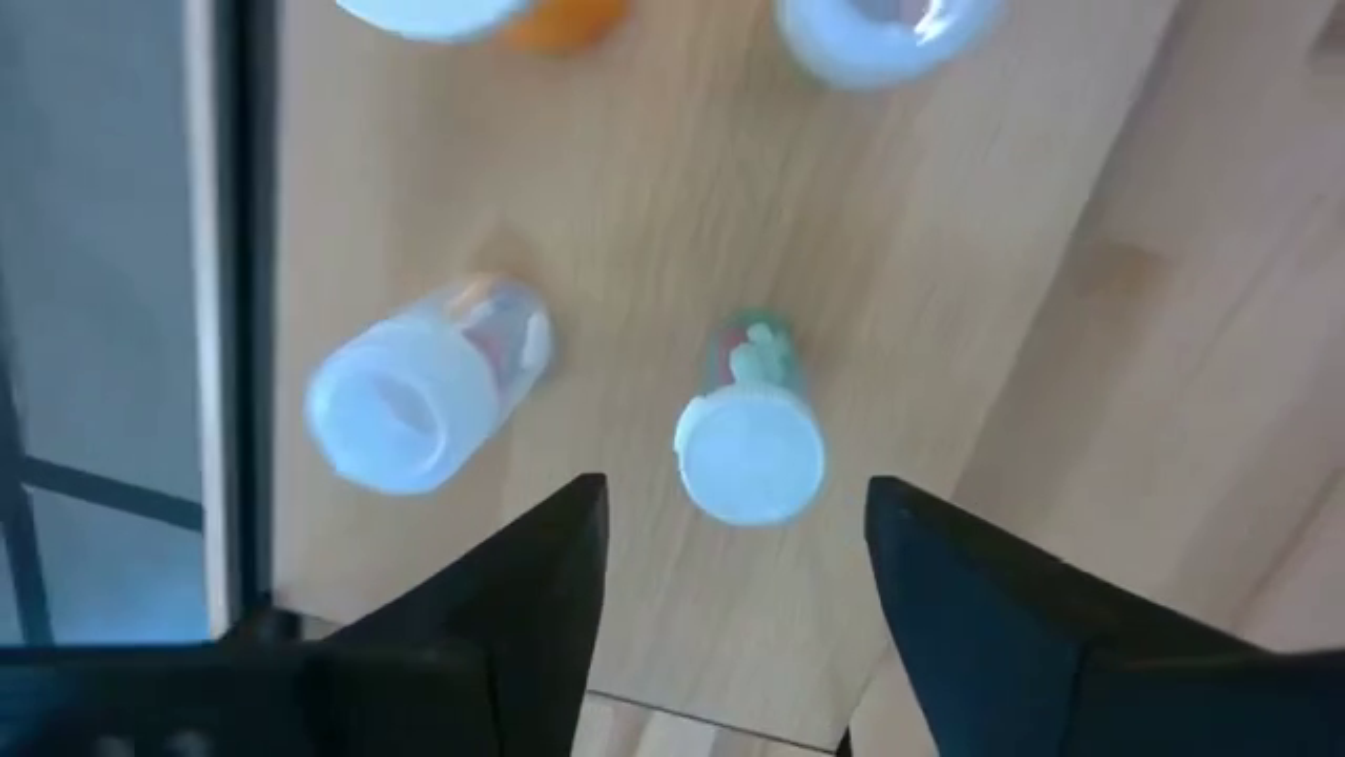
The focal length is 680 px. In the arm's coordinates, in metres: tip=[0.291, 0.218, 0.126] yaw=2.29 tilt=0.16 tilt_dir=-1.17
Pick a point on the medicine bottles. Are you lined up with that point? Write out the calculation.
Medicine bottles: pixel (749, 430)
Going straight down, the gripper lands at: (747, 467)
Gap right in the image ≈ 0.000 m
Gap up in the image ≈ 0.008 m
Image right, in the arm's axes = (cos(yaw), sin(yaw)) = (cos(2.29), sin(2.29)) = (-0.659, 0.752)
Image up, in the arm's axes = (-sin(yaw), cos(yaw)) = (-0.752, -0.659)
Move = gap right × image right + gap up × image up = 0.000 × (-0.659, 0.752) + 0.008 × (-0.752, -0.659) = (-0.006, -0.005) m
Target = tip + move = (0.291, 0.218) + (-0.006, -0.005) = (0.285, 0.213) m
Distance to move = √((-0.006)² + (-0.005)²) = 0.008 m
Lined up (within 0.02 m)? 0.008 < 0.02, so yes
